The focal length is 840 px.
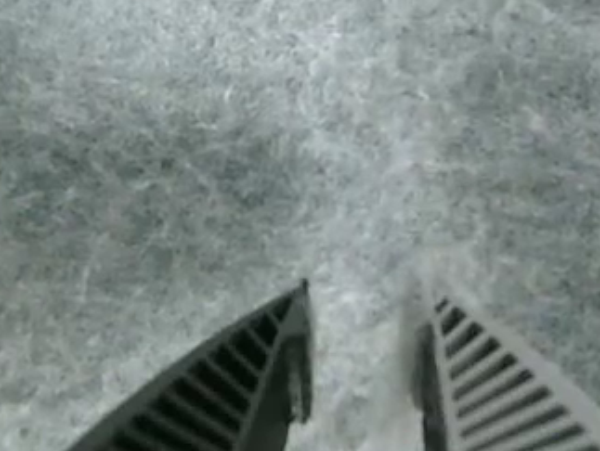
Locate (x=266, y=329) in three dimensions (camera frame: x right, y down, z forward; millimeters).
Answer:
(-5, 16, 129)

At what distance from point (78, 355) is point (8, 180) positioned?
3.8cm

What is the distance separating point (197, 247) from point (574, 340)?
0.251ft

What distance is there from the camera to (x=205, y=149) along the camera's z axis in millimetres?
172

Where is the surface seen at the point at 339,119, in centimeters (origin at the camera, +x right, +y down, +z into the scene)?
(0.8, -2.2, 17.1)

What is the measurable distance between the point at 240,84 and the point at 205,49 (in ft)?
0.035

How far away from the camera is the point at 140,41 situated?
0.577ft

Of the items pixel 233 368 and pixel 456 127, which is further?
pixel 456 127

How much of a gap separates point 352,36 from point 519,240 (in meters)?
0.054

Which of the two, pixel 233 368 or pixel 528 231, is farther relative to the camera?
pixel 528 231

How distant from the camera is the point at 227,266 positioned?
0.552 feet

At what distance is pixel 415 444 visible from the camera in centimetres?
16.1

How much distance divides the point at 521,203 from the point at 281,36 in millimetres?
60

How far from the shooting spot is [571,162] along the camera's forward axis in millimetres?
168

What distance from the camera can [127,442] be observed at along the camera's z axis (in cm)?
10.1

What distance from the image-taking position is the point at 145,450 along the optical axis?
100mm

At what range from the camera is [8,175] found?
173 millimetres

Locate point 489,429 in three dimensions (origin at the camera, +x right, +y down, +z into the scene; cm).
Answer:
(2.2, 2.3, 9.6)

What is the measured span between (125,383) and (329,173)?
5.7cm

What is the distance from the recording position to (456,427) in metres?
0.098

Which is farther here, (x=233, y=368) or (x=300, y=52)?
(x=300, y=52)
